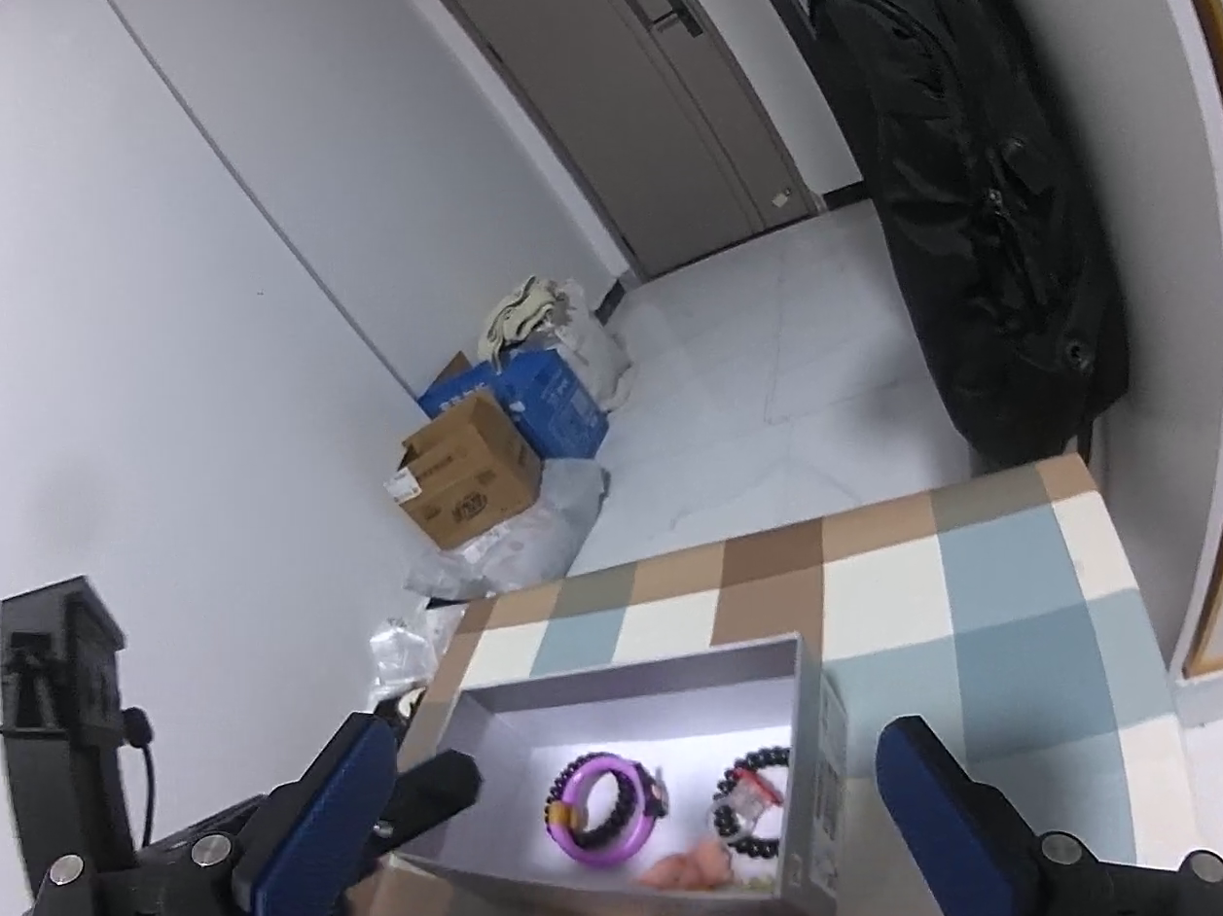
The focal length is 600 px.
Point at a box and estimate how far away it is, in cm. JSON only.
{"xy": [468, 473], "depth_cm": 118.3}
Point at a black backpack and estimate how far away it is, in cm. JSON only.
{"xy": [950, 117], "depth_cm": 24.8}
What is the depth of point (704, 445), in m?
1.308
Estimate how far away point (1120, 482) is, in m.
0.447
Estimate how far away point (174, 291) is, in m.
0.847
